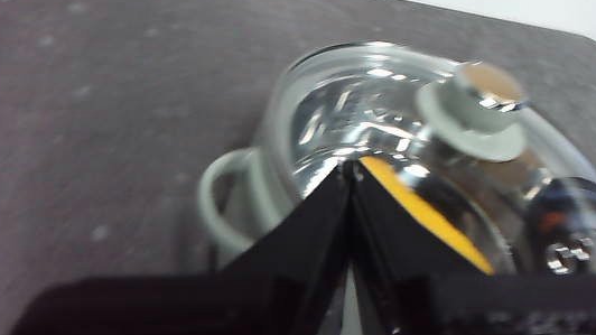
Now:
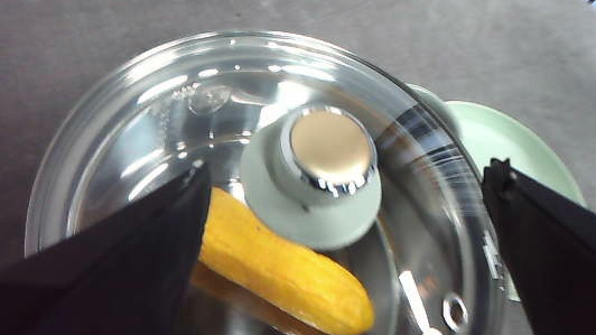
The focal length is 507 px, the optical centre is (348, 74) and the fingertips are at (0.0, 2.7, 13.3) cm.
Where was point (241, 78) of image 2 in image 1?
[406, 85]
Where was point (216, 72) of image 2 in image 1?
[388, 74]
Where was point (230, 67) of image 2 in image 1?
[400, 72]
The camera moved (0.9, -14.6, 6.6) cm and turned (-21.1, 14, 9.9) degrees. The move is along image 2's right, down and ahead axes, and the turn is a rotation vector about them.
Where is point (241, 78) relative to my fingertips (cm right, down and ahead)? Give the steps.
In image 1: (406, 85)
Lens distortion: small
With the camera's turn undone = (406, 85) rotated by (21.1, -14, -9.9) degrees = (264, -109)
Disparity in y = -109 - 78 = -187 px
Pixels from centre = -109 - 74 = -183 px
Depth = (focal length * move down - pixels from centre * move ahead) / disparity = (507 * (-14.6) - (-183) * 6.6) / (-187) = (-7402.2 - (-1207.8)) / (-187) = -6194.4 / (-187) = 33.1 cm
Right of the camera = (x - centre x) * depth / focal length = (241 - 348) * 33.1 / 507 = -7.0 cm
Down from the camera = (y - centre y) * depth / focal length = (78 - 74) * 33.1 / 507 = 0.3 cm
Offset = (right, down, depth) - fingertips = (-7.0, 0.3, 33.1) - (0.0, 2.7, 13.3) = (-7.0, -2.4, 19.8) cm
Between the fingers? no
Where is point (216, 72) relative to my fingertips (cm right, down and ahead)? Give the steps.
In image 1: (388, 74)
Lens distortion: small
With the camera's turn undone = (388, 74) rotated by (21.1, -14, -9.9) degrees = (243, -119)
Disparity in y = -119 - 72 = -191 px
Pixels from centre = -119 - 74 = -193 px
Depth = (focal length * move down - pixels from centre * move ahead) / disparity = (507 * (-14.6) - (-193) * 6.6) / (-191) = (-7402.2 - (-1273.8)) / (-191) = -6128.4 / (-191) = 32.1 cm
Right of the camera = (x - centre x) * depth / focal length = (216 - 348) * 32.1 / 507 = -8.4 cm
Down from the camera = (y - centre y) * depth / focal length = (72 - 74) * 32.1 / 507 = -0.1 cm
Offset = (right, down, depth) - fingertips = (-8.4, -0.1, 32.1) - (0.0, 2.7, 13.3) = (-8.4, -2.8, 18.8) cm
Between the fingers? no
